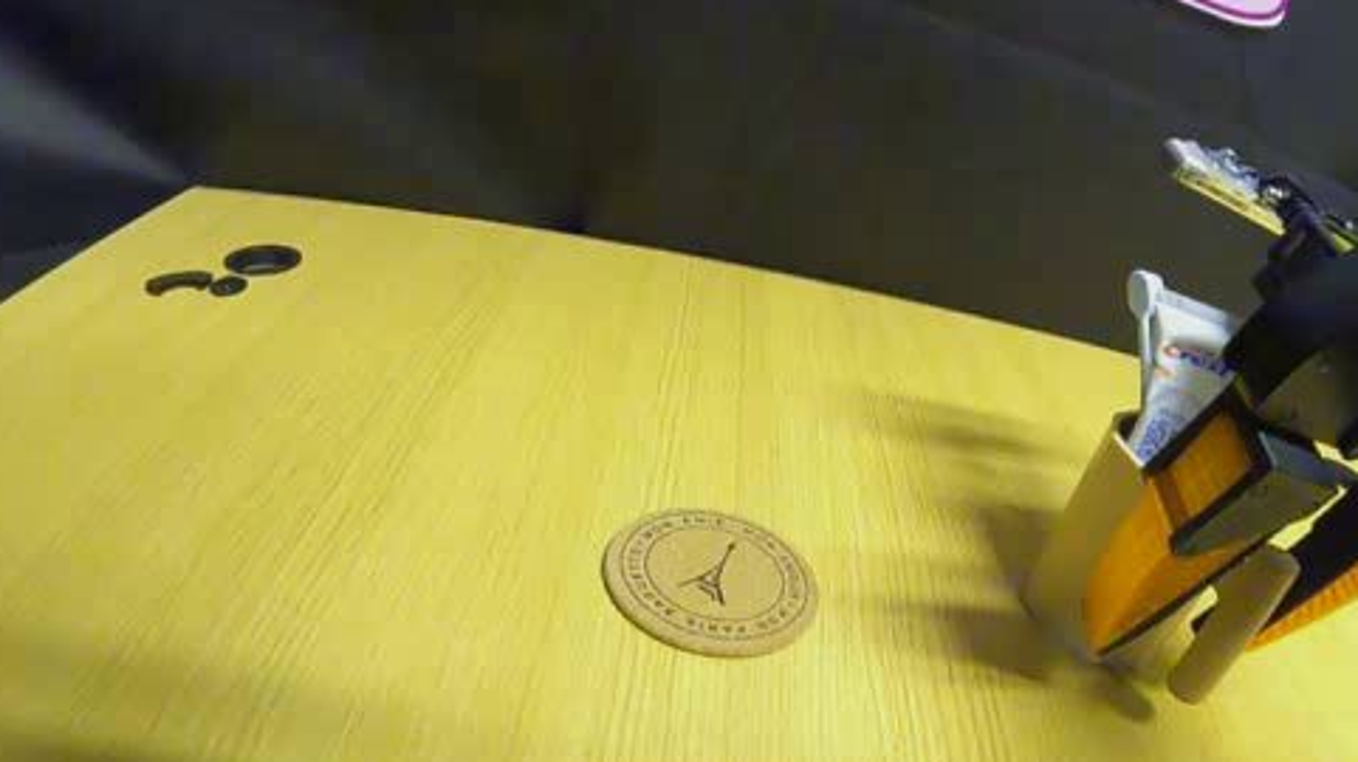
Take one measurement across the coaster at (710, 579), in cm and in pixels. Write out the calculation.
Physical size ≈ 9.2 cm
Edges: (603, 556), (813, 609)
Size in the image = sqrt((813 - 603)^2 + (609 - 556)^2) = 217 px
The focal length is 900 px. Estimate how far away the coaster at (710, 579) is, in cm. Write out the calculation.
Distance = focal length * physical size / size in the image = 900 * 9.2 / 217 = 38.2 cm
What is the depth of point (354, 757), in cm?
27.5
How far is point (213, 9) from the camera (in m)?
0.506
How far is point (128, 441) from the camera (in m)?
0.389
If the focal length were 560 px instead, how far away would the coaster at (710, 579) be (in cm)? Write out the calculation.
Distance = focal length * physical size / size in the image = 560 * 9.2 / 217 = 23.7 cm
